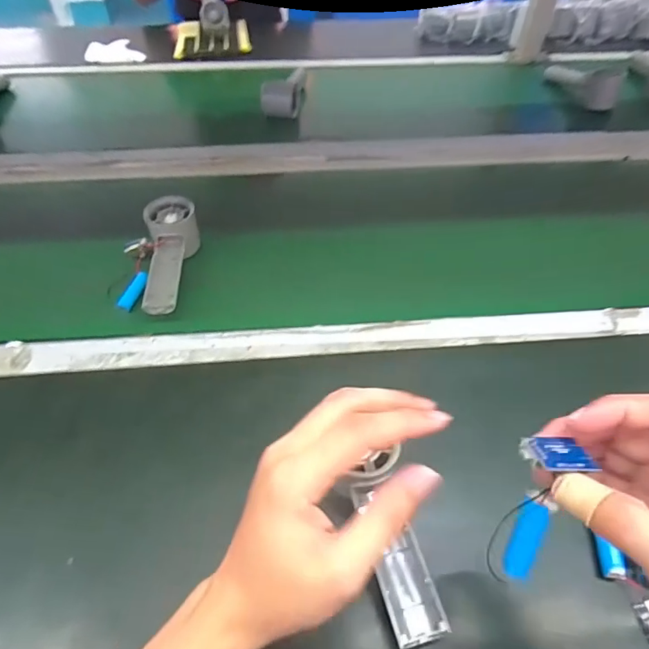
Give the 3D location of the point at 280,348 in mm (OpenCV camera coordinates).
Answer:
(-46, 25, 474)

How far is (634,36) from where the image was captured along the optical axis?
1.031 m

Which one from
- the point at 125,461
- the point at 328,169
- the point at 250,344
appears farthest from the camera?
the point at 328,169

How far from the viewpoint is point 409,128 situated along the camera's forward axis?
3.287 ft

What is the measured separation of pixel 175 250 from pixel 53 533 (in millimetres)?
305

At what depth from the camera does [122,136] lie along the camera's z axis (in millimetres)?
1168

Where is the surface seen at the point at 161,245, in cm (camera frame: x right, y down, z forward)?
(-18.8, -9.1, 52.8)

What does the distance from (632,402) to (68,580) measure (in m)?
0.384

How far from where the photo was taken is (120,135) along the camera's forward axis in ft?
3.822

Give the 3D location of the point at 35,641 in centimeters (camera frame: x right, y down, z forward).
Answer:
(-19.8, 21.7, 30.7)

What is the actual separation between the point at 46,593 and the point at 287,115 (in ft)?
2.357

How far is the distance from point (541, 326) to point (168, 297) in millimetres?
395

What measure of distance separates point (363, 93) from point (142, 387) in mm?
812

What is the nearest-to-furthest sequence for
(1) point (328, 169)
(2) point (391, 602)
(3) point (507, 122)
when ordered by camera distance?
(2) point (391, 602) < (1) point (328, 169) < (3) point (507, 122)

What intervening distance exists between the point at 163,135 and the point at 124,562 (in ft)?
3.631

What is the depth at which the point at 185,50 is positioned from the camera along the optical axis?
96.5 cm

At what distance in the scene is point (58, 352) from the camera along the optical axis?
1.510 ft

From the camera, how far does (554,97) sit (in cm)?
89.3

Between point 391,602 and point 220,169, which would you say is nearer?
point 391,602

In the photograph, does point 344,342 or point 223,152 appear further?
point 223,152

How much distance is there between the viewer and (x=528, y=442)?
0.734ft

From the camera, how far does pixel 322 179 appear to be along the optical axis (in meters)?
0.706
